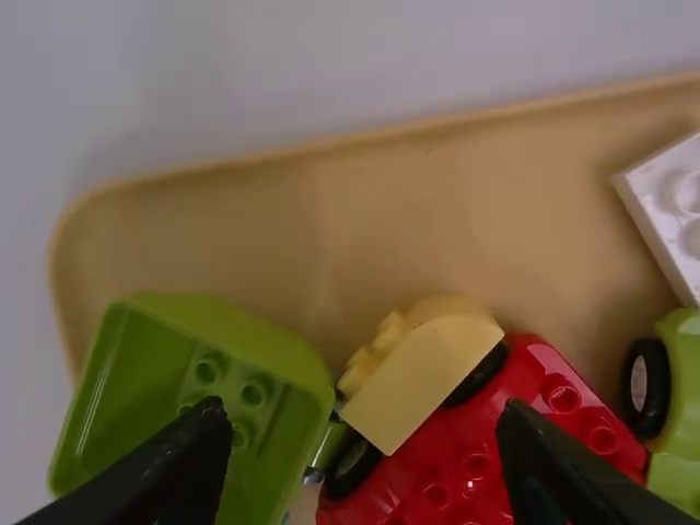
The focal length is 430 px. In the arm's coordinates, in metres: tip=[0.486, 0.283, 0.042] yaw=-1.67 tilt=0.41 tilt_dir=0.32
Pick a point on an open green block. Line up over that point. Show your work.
Open green block: pixel (296, 350)
Where the gripper would land: (377, 380)
Offset right in the picture ≈ -0.025 m
Offset up in the picture ≈ 0.007 m
Picture right, in the arm's axes = (cos(yaw), sin(yaw)) = (cos(-1.67), sin(-1.67)) = (-0.099, -0.995)
Picture up, in the arm's axes = (-sin(yaw), cos(yaw)) = (0.995, -0.099)
Move = offset right · picture right + offset up · picture up = -0.025 · (-0.099, -0.995) + 0.007 · (0.995, -0.099) = (0.009, 0.024) m
Goal = tip + move = (0.486, 0.283) + (0.009, 0.024) = (0.495, 0.307) m
Length of the move = √(0.009² + 0.024²) = 0.026 m
Lined up before the move (within 0.02 m)? 0.026 ≥ 0.02, so no
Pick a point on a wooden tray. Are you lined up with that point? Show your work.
Wooden tray: pixel (273, 219)
Where the gripper would land: (377, 380)
Offset right in the picture ≈ -0.039 m
Offset up in the picture ≈ 0.046 m
Picture right, in the arm's axes = (cos(yaw), sin(yaw)) = (cos(-1.67), sin(-1.67)) = (-0.099, -0.995)
Picture up, in the arm's axes = (-sin(yaw), cos(yaw)) = (0.995, -0.099)
Move = offset right · picture right + offset up · picture up = -0.039 · (-0.099, -0.995) + 0.046 · (0.995, -0.099) = (0.050, 0.034) m
Goal = tip + move = (0.486, 0.283) + (0.050, 0.034) = (0.536, 0.317) m
Length of the move = √(0.050² + 0.034²) = 0.060 m
Lined up (within 0.02 m)? 0.060 ≥ 0.02, so no
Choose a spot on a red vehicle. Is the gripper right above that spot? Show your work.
Red vehicle: pixel (459, 471)
Where the gripper would land: (377, 380)
Offset right in the picture ≈ 0.023 m
Offset up in the picture ≈ -0.028 m
Picture right, in the arm's axes = (cos(yaw), sin(yaw)) = (cos(-1.67), sin(-1.67)) = (-0.099, -0.995)
Picture up, in the arm's axes = (-sin(yaw), cos(yaw)) = (0.995, -0.099)
Move = offset right · picture right + offset up · picture up = 0.023 · (-0.099, -0.995) + (-0.028) · (0.995, -0.099) = (-0.030, -0.020) m
Goal = tip + move = (0.486, 0.283) + (-0.030, -0.020) = (0.456, 0.263) m
Length of the move = √((-0.030)² + (-0.020)²) = 0.036 m
Lined up (within 0.02 m)? 0.036 ≥ 0.02, so no
